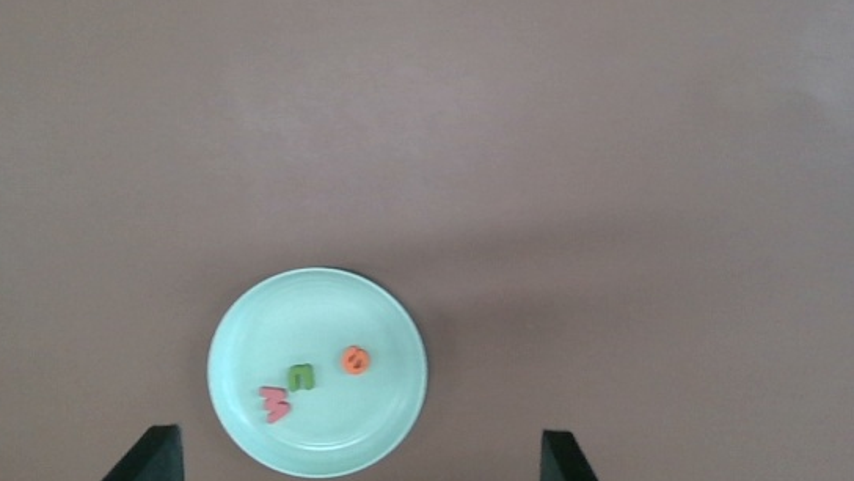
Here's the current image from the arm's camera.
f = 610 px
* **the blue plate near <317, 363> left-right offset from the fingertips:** 7 cm left
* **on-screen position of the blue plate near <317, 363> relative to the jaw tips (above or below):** above
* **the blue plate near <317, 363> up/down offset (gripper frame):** 12 cm down
